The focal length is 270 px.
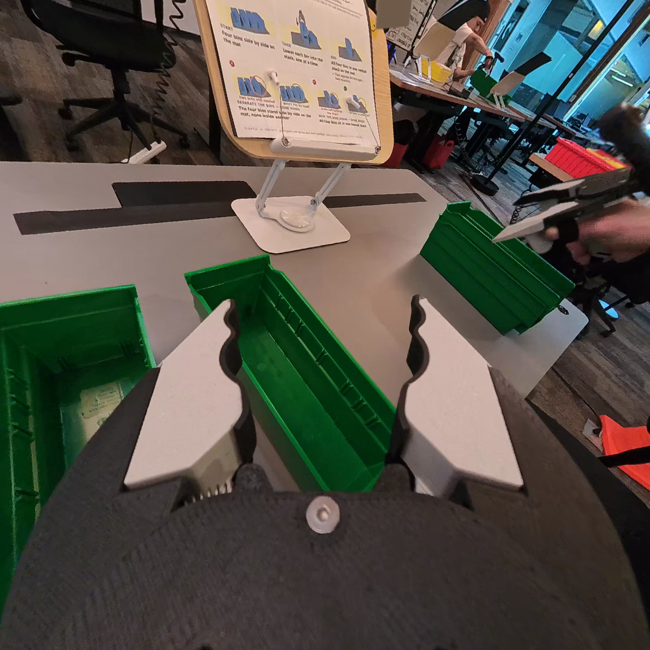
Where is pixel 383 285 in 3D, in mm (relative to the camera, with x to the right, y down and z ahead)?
(119, -81, 557)

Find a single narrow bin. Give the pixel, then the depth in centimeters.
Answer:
[309,380], 36.1 centimeters

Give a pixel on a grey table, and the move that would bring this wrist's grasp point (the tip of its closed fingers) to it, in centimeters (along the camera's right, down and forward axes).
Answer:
(369, 281), offset (9.0, -7.2, 39.8)

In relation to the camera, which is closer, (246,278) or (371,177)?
(246,278)

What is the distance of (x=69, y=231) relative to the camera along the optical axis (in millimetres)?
397

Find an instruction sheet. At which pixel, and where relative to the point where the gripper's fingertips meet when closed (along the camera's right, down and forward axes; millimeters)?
(295, 70), offset (-43, -355, 245)

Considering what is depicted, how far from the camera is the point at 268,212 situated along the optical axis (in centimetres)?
56.8

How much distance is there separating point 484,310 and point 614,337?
2647 millimetres

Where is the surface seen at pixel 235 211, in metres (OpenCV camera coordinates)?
(-0.177, -0.223, 0.538)

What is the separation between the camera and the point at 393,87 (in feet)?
7.182

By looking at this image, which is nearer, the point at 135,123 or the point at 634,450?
the point at 634,450

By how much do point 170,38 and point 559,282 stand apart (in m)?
4.722

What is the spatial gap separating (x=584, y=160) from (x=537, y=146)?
4.610 metres

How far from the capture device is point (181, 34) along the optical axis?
336.9 centimetres

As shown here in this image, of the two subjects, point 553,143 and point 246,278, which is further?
point 553,143

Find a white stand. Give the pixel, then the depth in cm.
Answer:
(291, 225), 56.2 cm

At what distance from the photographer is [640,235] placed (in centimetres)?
34.7

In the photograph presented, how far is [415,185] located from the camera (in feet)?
3.123

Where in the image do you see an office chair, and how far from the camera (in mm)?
(105, 52), 1232 mm

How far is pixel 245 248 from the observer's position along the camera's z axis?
0.492 meters

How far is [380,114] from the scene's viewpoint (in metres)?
0.506

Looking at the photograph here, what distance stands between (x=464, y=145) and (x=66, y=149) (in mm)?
4722
